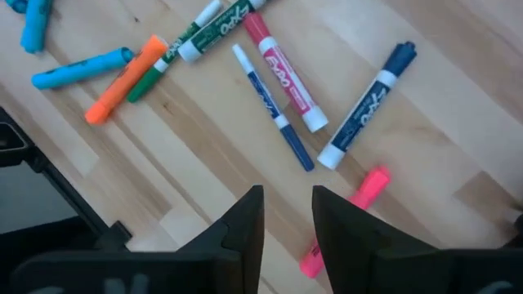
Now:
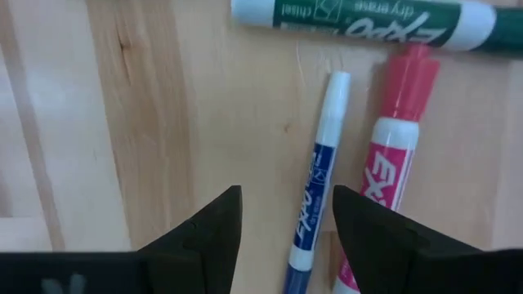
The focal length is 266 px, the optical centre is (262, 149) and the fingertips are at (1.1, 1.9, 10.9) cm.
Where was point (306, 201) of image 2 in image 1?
[261, 98]
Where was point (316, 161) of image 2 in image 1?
[252, 80]
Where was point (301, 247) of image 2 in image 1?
[275, 116]
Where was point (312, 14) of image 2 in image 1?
[207, 38]
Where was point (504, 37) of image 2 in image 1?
out of view
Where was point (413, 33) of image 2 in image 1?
[240, 14]
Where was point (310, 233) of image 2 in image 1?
[273, 108]
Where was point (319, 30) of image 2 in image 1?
[215, 41]
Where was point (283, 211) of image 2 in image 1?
[261, 118]
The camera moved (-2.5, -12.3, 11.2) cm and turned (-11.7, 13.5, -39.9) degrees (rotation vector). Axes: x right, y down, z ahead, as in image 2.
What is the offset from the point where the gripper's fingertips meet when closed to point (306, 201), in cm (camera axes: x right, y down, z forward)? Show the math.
In image 1: (261, 98)
Lens distortion: small
Corrected for the turn = (261, 98) rotated by (11.7, -13.5, 39.9) degrees = (255, 32)
Disparity in y = 32 - 201 = -169 px
Pixels from centre = 32 - 149 = -117 px
Depth = (focal length * move down - pixels from centre * move ahead) / disparity = (266 * (-12.3) - (-117) * 11.2) / (-169) = (-3271.8 - (-1310.4)) / (-169) = -1961.4 / (-169) = 11.6 cm
Right of the camera = (x - centre x) * depth / focal length = (306 - 262) * 11.6 / 266 = 1.9 cm
Down from the camera = (y - centre y) * depth / focal length = (201 - 149) * 11.6 / 266 = 2.3 cm
Offset = (right, down, depth) - fingertips = (1.9, 2.3, 11.6) - (1.1, 1.9, 10.9) = (0.8, 0.4, 0.7) cm
Would closing now pinch that exact spot? yes
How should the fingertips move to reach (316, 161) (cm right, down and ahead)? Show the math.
In image 1: (252, 80)
Lens distortion: small
Corrected for the turn = (252, 80) rotated by (11.7, -13.5, 39.9) degrees = (261, 9)
Disparity in y = 9 - 161 = -152 px
Pixels from centre = 9 - 149 = -140 px
Depth = (focal length * move down - pixels from centre * move ahead) / disparity = (266 * (-12.3) - (-140) * 11.2) / (-152) = (-3271.8 - (-1568)) / (-152) = -1703.8 / (-152) = 11.2 cm
Right of the camera = (x - centre x) * depth / focal length = (316 - 262) * 11.2 / 266 = 2.3 cm
Down from the camera = (y - centre y) * depth / focal length = (161 - 149) * 11.2 / 266 = 0.5 cm
Offset = (right, down, depth) - fingertips = (2.3, 0.5, 11.2) - (1.1, 1.9, 10.9) = (1.2, -1.4, 0.3) cm
Would closing now pinch that exact spot? maybe
